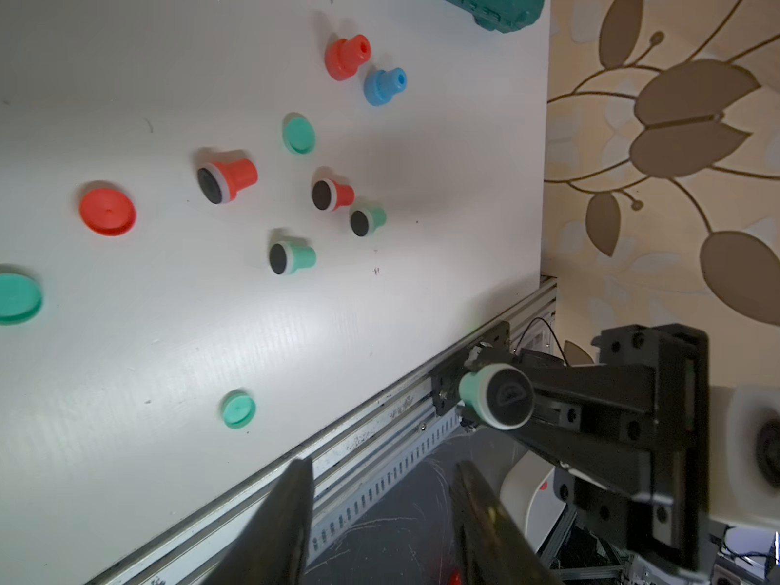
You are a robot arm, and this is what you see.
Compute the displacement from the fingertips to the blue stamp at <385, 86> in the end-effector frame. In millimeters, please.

That's 2 mm right, 110 mm up and 275 mm forward.

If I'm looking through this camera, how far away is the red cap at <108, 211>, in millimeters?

It's about 198 mm away.

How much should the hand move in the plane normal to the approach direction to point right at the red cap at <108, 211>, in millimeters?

Aligning the claw with the red cap at <108, 211> in the gripper's frame takes 167 mm left and 39 mm up.

